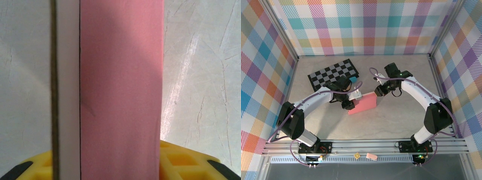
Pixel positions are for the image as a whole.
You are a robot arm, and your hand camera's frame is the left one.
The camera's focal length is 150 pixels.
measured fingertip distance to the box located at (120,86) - 5.2cm
